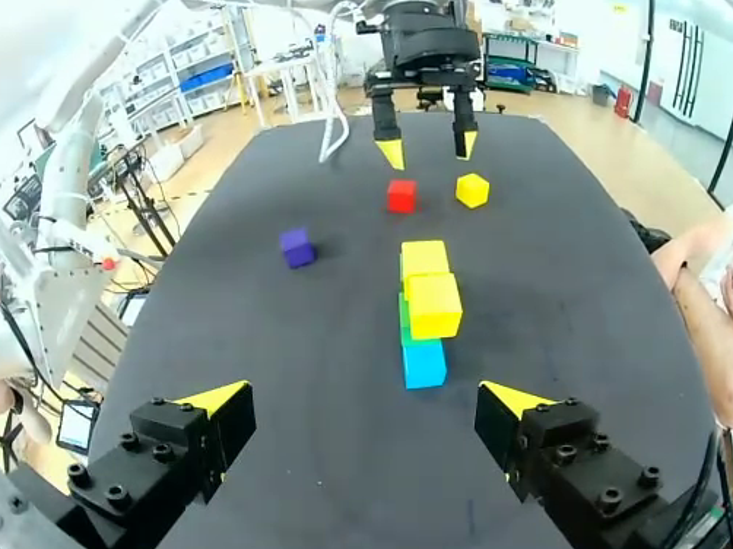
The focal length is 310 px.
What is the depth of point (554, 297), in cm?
27.8
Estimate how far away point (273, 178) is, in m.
0.478
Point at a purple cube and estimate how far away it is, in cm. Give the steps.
Location: (295, 248)
Edges: (290, 229), (305, 265)
Size in the image = √((305 − 290)² + (265 − 229)²) = 39 px
Real size ≈ 4.2 cm
Distance = focal length × real size ÷ size in the image = 310 × 4.2 ÷ 39 = 33.4 cm
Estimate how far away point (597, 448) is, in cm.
5.4
